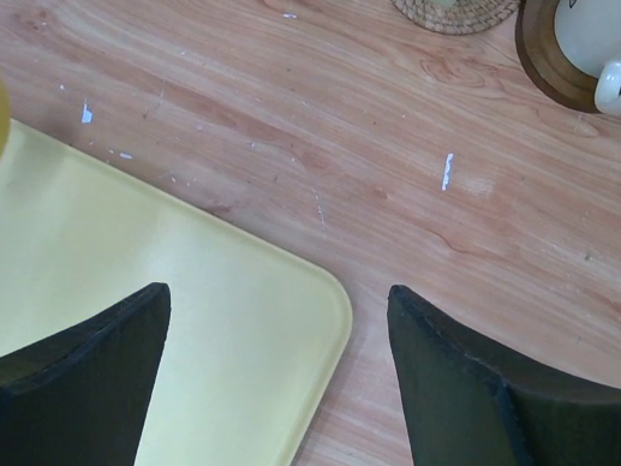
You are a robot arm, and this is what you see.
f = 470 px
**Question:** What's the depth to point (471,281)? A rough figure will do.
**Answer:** 31 cm

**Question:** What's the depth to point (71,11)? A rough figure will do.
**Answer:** 33 cm

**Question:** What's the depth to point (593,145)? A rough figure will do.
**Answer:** 32 cm

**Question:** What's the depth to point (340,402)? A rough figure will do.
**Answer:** 30 cm

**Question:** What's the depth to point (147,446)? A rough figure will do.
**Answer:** 29 cm

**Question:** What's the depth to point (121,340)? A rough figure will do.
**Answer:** 11 cm

